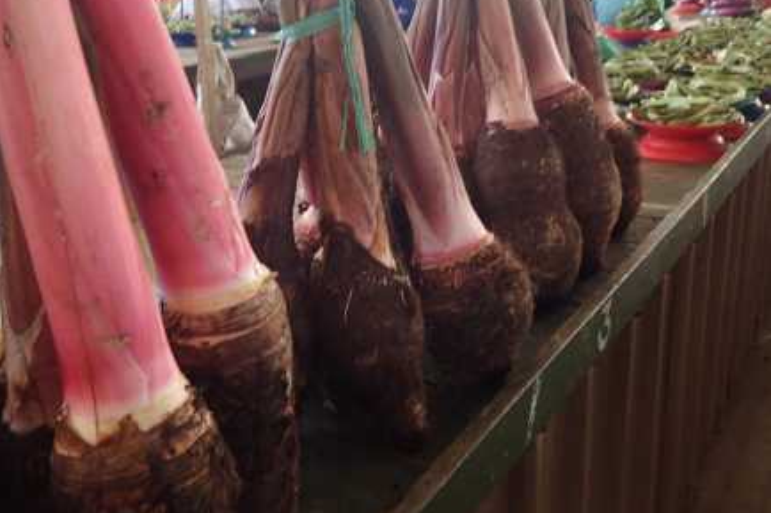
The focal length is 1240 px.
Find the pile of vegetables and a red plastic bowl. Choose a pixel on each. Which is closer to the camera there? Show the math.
Pile of vegetables: at (368, 173), depth ≈ 117.9 cm
Red plastic bowl: at (684, 141), depth ≈ 226.7 cm
Compare the depths: 117.9 < 226.7
Closer: pile of vegetables
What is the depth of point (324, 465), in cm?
119.8
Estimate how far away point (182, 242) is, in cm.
99.3
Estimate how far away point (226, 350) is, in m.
1.00
